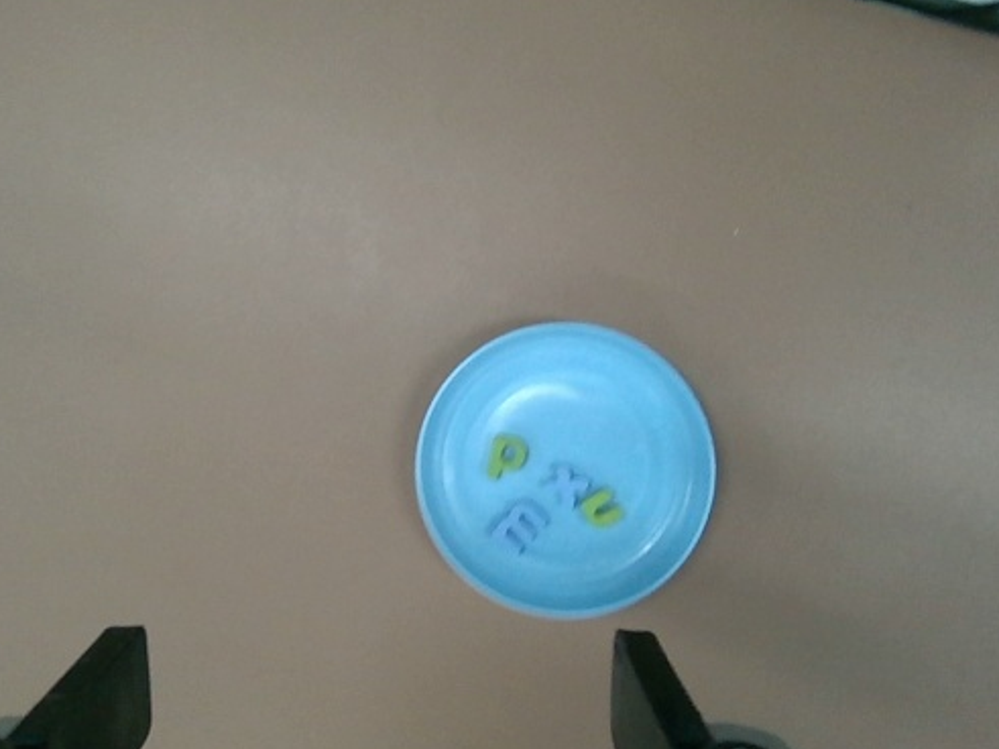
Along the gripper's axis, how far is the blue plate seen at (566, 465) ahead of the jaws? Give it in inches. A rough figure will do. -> 15 in
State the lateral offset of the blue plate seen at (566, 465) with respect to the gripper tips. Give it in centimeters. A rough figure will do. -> right 10 cm
